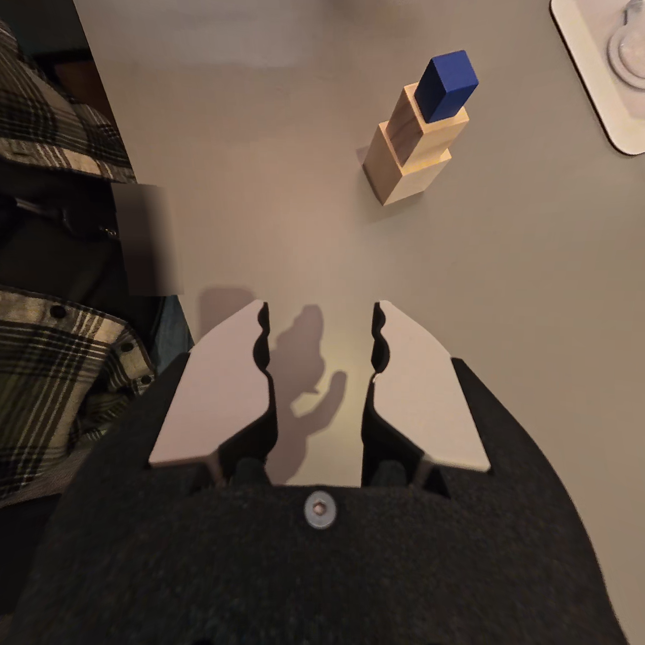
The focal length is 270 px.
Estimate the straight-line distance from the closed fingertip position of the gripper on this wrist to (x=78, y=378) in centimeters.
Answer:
26.2

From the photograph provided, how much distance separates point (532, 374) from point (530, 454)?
10.97 inches

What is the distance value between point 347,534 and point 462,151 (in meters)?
0.371

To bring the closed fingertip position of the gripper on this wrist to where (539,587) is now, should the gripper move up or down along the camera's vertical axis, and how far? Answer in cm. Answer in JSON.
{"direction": "down", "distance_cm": 4.9}

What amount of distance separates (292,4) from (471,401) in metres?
0.431

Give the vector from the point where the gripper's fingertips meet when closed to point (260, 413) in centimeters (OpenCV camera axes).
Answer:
(-1.6, 3.3, -7.3)

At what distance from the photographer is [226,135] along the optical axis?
27.0cm

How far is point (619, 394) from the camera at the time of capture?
0.291 metres

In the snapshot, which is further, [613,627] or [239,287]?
[239,287]

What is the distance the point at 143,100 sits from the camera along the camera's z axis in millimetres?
263

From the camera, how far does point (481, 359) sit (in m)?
0.278

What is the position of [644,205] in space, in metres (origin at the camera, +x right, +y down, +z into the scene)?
(0.382, -0.139, 0.320)

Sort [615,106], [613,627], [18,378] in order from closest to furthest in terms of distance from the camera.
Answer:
[613,627]
[18,378]
[615,106]

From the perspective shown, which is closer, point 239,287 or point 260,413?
point 260,413

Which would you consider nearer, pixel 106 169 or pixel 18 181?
pixel 18 181

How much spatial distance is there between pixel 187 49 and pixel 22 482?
17.36 inches

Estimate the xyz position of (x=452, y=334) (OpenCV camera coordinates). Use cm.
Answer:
(13.3, 1.3, 27.7)

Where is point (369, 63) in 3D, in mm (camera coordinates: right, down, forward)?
(51, -283, 296)

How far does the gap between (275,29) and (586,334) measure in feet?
1.530

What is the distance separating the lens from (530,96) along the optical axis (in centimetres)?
31.7

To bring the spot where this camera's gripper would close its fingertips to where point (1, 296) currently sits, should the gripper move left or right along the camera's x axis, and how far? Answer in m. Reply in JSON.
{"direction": "left", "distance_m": 0.245}

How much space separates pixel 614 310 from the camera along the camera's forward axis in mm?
301

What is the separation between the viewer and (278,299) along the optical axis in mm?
260

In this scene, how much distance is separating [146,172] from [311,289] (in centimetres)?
19.1

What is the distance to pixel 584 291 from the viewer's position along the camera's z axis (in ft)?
0.982

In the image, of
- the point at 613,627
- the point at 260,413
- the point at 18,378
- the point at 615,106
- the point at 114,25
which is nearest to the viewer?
the point at 613,627

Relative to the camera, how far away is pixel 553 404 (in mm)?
281
